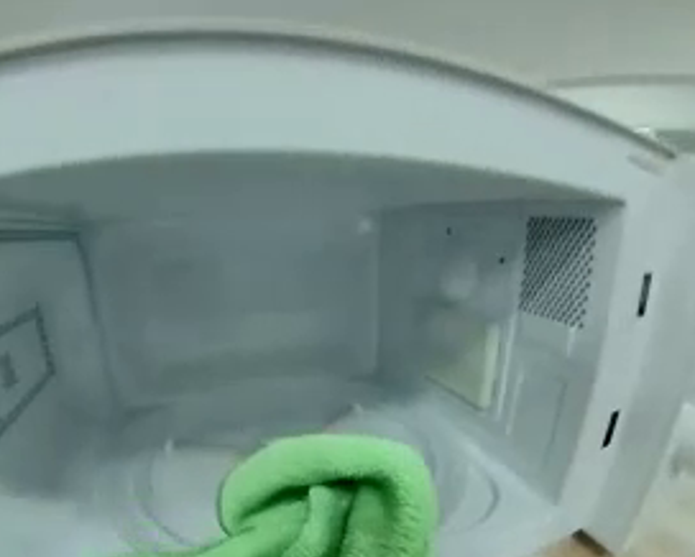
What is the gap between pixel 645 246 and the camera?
0.176 m

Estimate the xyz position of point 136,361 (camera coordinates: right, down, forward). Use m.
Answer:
(-0.203, 0.072, 0.336)

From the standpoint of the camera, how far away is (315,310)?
39.7 centimetres

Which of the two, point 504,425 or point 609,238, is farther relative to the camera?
point 504,425

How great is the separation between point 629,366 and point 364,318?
26.6cm

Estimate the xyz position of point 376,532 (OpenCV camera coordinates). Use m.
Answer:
(0.007, 0.054, 0.070)

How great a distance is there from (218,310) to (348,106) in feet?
0.958

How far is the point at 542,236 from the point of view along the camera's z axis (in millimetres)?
215

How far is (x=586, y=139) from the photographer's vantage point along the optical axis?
0.145 metres

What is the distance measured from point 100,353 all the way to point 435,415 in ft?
1.008

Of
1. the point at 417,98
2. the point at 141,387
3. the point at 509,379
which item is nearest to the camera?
the point at 417,98

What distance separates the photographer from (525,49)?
2.874m

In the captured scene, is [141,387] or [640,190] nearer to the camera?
[640,190]

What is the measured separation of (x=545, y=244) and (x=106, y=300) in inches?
13.74

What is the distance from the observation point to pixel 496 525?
0.183 m

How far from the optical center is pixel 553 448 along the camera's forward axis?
201mm

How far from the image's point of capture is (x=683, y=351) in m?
0.179

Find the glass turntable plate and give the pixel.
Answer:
(175, 484)
